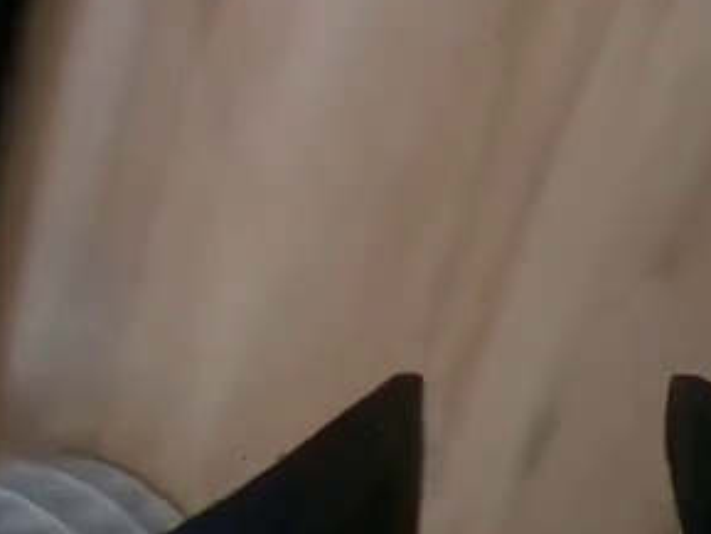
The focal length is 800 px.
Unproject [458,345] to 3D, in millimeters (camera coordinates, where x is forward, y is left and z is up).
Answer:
(216, -29, -22)

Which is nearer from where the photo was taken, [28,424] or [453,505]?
[453,505]

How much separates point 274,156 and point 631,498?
5.45 inches

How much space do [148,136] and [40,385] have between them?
9.9 cm

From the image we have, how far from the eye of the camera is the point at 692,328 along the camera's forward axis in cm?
18.4

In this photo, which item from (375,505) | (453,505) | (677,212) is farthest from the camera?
(453,505)

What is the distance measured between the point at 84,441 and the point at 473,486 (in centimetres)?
14.2

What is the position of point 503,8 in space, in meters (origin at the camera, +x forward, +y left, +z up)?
(0.202, -0.038, 0.066)

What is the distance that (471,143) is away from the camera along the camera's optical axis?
0.687 feet

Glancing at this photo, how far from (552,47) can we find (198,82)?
0.363 ft

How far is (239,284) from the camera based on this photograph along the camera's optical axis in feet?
0.82

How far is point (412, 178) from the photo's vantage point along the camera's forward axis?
0.718 ft

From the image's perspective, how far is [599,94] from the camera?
19.1 cm

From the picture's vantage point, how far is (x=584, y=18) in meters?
0.19

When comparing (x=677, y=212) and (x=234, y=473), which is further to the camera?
(x=234, y=473)

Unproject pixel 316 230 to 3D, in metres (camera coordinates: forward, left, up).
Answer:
(0.236, 0.010, 0.011)

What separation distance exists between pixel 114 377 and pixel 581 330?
16.0cm

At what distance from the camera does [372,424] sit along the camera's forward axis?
0.09 metres

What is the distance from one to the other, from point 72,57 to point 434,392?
0.16 meters

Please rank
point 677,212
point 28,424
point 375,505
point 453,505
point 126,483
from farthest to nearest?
point 28,424 > point 126,483 > point 453,505 > point 677,212 > point 375,505

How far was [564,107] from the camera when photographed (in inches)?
7.71

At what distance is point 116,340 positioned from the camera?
0.28m

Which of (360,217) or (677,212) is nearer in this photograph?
(677,212)
